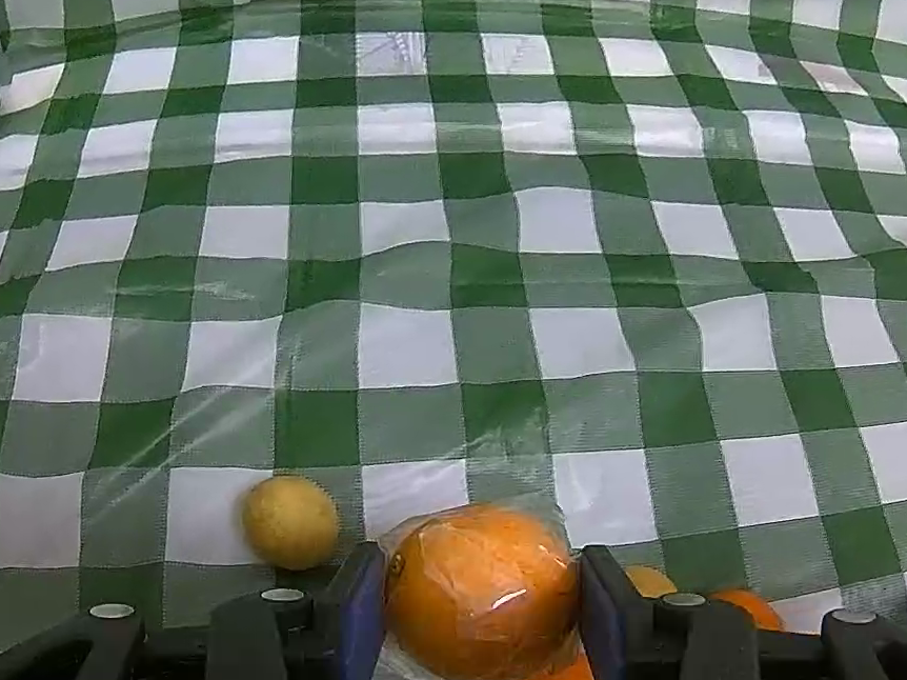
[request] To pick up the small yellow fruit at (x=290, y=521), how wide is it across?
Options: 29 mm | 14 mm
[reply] 29 mm
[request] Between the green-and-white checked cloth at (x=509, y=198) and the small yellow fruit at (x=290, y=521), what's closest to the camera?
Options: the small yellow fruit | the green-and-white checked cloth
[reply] the small yellow fruit
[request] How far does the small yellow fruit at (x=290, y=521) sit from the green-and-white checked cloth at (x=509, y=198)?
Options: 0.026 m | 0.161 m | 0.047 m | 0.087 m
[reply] 0.161 m
